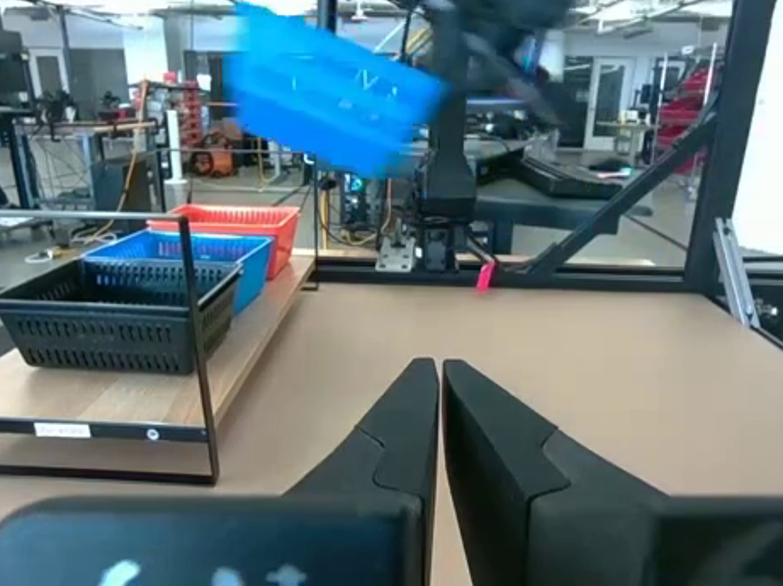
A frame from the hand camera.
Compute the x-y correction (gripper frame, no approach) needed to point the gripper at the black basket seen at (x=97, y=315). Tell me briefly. Go 226 mm left and 102 mm down.
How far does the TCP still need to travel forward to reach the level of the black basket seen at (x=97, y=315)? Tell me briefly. Close to 272 mm.
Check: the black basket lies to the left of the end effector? Yep
